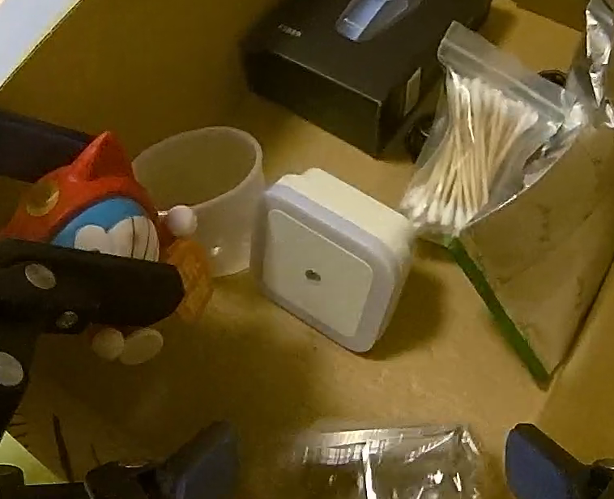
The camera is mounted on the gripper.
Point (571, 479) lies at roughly 9 centimeters from the camera.
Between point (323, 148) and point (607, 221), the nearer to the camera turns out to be point (607, 221).
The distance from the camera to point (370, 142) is 30 centimeters.
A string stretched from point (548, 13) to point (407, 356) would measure 23 centimeters.
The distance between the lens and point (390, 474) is 24 centimeters.
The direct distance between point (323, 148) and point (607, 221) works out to 15 centimeters.
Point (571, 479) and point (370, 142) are 23 centimeters apart.
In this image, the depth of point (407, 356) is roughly 26 centimeters.
